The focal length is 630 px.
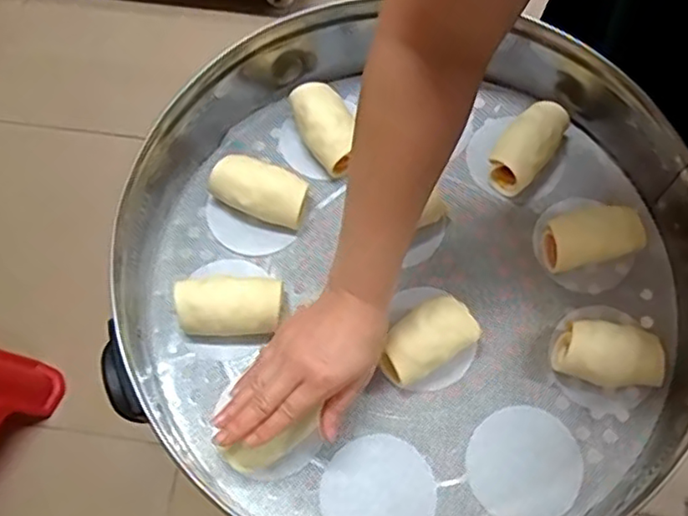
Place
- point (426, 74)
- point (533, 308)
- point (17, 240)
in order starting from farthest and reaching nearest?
point (17, 240) → point (533, 308) → point (426, 74)

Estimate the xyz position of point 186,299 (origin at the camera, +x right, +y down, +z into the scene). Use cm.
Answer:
(-13.8, 3.7, 56.4)

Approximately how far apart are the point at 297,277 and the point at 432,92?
260 mm

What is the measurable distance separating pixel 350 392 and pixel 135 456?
2.956ft

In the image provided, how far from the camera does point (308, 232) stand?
636 mm

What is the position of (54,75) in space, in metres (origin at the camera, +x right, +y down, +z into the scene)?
(-0.628, -0.395, 1.437)

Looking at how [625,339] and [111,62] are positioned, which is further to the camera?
[111,62]

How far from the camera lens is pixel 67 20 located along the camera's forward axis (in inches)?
58.22

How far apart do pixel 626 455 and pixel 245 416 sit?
0.335 metres

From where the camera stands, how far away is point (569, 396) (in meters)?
0.563

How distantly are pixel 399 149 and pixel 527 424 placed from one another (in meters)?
0.279

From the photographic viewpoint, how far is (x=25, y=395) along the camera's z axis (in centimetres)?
108.8

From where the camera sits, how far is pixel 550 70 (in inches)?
26.47

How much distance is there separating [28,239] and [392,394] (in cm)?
107.6

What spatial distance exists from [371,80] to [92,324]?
1143 millimetres

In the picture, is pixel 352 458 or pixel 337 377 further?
pixel 352 458

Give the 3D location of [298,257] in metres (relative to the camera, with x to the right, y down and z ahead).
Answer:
(-0.045, 0.000, 0.628)

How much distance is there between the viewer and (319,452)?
55.2cm

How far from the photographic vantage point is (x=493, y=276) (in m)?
0.611

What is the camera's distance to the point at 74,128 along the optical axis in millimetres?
1391

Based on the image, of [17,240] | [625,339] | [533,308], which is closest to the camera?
[625,339]

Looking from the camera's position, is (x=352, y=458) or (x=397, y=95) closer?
(x=397, y=95)

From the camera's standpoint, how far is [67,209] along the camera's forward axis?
4.593ft
